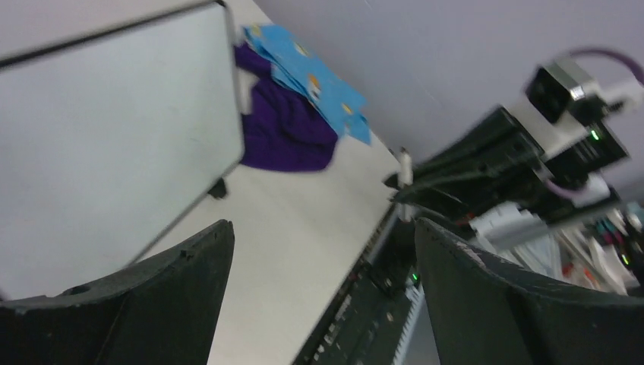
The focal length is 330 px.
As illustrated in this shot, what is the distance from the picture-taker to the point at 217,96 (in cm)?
37.7

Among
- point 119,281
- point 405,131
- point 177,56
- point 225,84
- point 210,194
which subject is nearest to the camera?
point 119,281

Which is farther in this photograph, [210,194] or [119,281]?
[210,194]

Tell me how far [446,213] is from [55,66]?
1.075 feet

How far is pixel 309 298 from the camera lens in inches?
18.06

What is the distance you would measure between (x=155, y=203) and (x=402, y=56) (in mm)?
606

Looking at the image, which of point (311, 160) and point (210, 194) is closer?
point (210, 194)

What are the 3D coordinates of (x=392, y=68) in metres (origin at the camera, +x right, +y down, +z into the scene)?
(0.150, -0.265, 0.754)

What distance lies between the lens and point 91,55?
0.759 ft

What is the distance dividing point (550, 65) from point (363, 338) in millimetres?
404

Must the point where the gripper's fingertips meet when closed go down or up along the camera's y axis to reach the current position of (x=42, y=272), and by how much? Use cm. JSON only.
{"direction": "down", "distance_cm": 4.9}

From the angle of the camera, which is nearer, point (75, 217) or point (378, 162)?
point (75, 217)

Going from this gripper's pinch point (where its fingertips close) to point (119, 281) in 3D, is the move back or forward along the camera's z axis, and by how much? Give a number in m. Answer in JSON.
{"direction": "back", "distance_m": 0.070}

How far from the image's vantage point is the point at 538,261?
3.079 feet

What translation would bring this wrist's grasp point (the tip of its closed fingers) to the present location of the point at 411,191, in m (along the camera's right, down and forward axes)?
(0.074, -0.012, 0.130)

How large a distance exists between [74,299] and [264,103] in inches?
21.14

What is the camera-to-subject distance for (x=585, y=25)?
0.56 meters

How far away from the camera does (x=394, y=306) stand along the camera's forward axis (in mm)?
539

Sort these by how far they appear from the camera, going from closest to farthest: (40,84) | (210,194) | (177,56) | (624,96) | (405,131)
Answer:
(40,84) < (624,96) < (177,56) < (210,194) < (405,131)

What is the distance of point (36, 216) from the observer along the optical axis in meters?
0.23

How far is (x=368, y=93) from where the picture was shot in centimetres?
80.9

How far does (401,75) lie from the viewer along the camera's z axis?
753mm

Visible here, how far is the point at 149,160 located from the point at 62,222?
0.09 meters

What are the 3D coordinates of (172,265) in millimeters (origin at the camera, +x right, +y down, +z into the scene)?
(-43, 23, 90)

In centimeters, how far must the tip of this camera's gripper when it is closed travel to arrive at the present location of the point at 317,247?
37.2

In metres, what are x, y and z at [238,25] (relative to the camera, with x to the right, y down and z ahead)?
(-0.184, -0.326, 0.672)

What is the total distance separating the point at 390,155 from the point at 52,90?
0.65m
